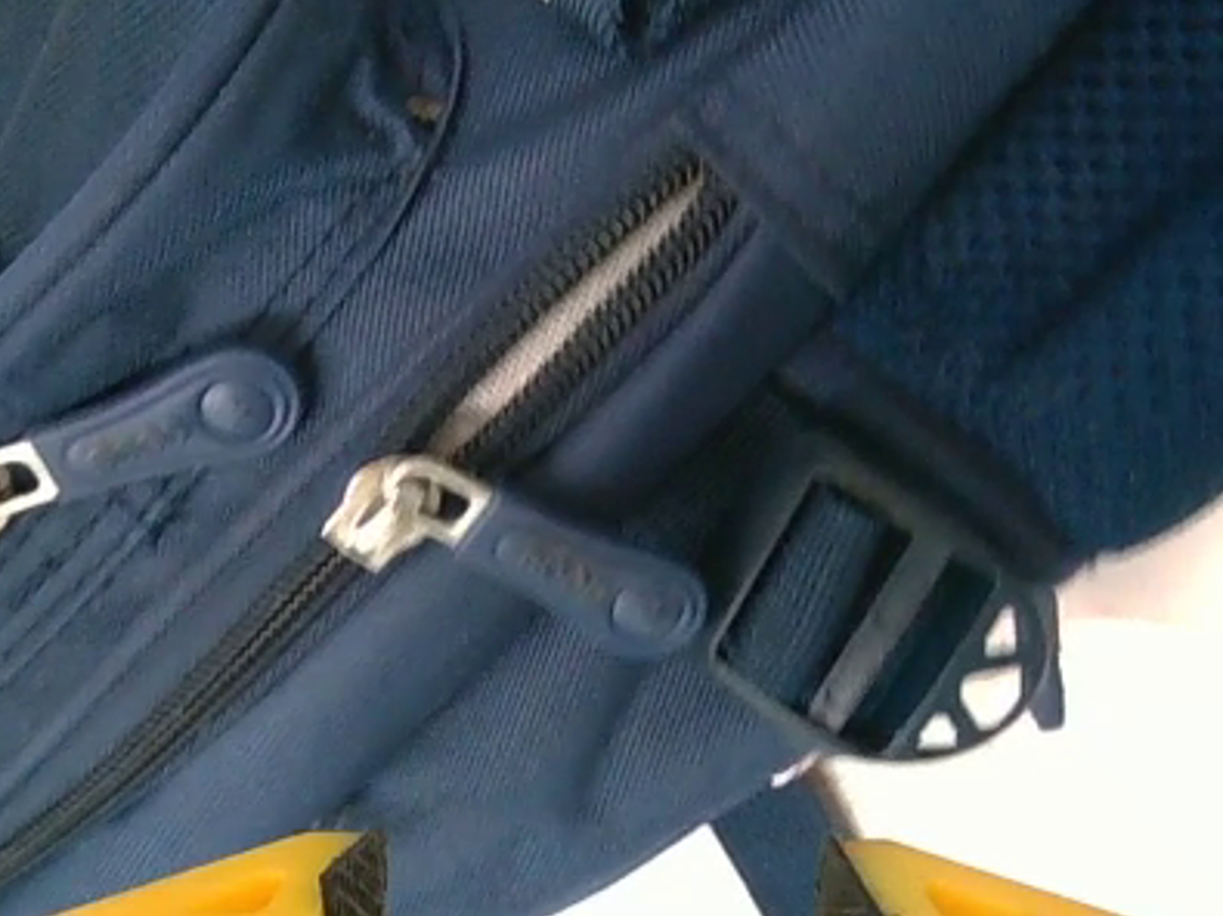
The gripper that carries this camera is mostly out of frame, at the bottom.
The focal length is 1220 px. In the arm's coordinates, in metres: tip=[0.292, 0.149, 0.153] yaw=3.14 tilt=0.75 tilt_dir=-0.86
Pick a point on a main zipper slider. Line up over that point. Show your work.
Main zipper slider: pixel (636, 598)
Going straight down, the gripper lands at: (868, 773)
Gap right in the image ≈ -0.016 m
Gap up in the image ≈ 0.022 m
Image right, in the arm's axes = (cos(yaw), sin(yaw)) = (cos(3.14), sin(3.14)) = (-1.000, 0.002)
Image up, in the arm's axes = (-sin(yaw), cos(yaw)) = (-0.002, -1.000)
Move = gap right * image right + gap up * image up = -0.016 * (-1.000, 0.002) + 0.022 * (-0.002, -1.000) = (0.016, -0.022) m
New position = tip + move = (0.292, 0.149) + (0.016, -0.022) = (0.308, 0.127) m
Length of the move = sqrt(0.016^2 + (-0.022)^2) = 0.027 m
Lined up already (within 0.02 m)? 0.027 >= 0.02, so no
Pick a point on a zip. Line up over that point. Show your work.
Zip: pixel (506, 382)
Going straight down, the gripper lands at: (868, 773)
Gap right in the image ≈ -0.031 m
Gap up in the image ≈ 0.046 m
Image right, in the arm's axes = (cos(yaw), sin(yaw)) = (cos(3.14), sin(3.14)) = (-1.000, 0.002)
Image up, in the arm's axes = (-sin(yaw), cos(yaw)) = (-0.002, -1.000)
Move = gap right * image right + gap up * image up = -0.031 * (-1.000, 0.002) + 0.046 * (-0.002, -1.000) = (0.031, -0.046) m
New position = tip + move = (0.292, 0.149) + (0.031, -0.046) = (0.323, 0.103) m
Length of the move = sqrt(0.031^2 + (-0.046)^2) = 0.055 m
Lined up already (within 0.02 m)? 0.055 >= 0.02, so no
